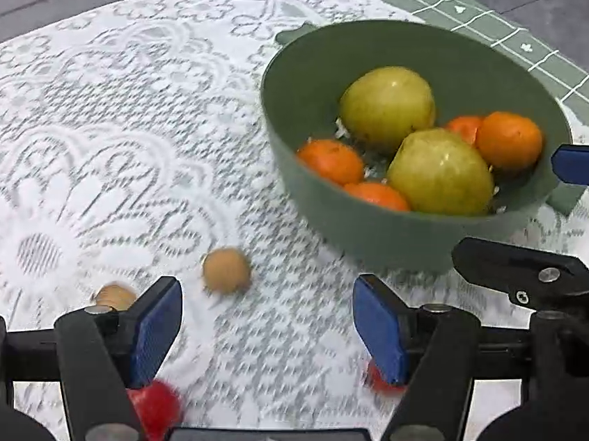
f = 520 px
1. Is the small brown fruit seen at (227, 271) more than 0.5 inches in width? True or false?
true
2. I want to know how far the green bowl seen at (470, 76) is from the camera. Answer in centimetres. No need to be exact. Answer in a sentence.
The green bowl seen at (470, 76) is at a depth of 37 centimetres.
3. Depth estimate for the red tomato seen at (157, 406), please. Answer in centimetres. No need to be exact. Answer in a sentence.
The range from the camera to the red tomato seen at (157, 406) is 23 centimetres.
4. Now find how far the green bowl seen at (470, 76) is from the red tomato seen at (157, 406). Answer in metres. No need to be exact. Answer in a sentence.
A string stretched from the red tomato seen at (157, 406) to the green bowl seen at (470, 76) would measure 0.31 metres.
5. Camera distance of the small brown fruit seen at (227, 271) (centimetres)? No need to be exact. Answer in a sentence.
The camera sees the small brown fruit seen at (227, 271) at a depth of 29 centimetres.
